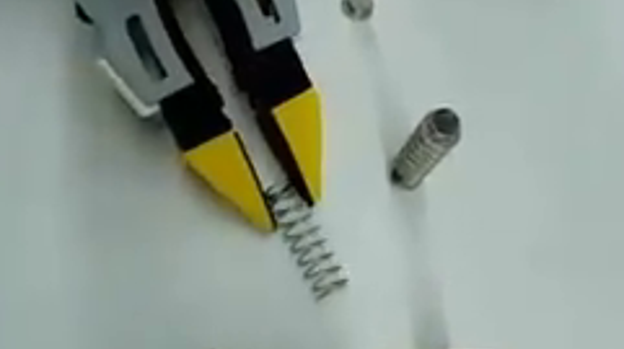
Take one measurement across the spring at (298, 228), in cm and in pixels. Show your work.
Physical span ≈ 5.0 cm
Endpoints: (277, 189), (333, 291)
Span in the image = √((333 - 277)² + (291 - 189)²) = 116 px
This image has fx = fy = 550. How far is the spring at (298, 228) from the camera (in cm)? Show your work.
Distance from the camera = focal length × physical span / span in the image = 550 × 5.0 / 116 = 23.7 cm
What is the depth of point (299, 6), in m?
0.280
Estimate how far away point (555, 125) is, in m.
0.263
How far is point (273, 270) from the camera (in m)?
0.224
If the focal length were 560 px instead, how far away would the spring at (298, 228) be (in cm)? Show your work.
Distance from the camera = focal length × physical span / span in the image = 560 × 5.0 / 116 = 24.1 cm
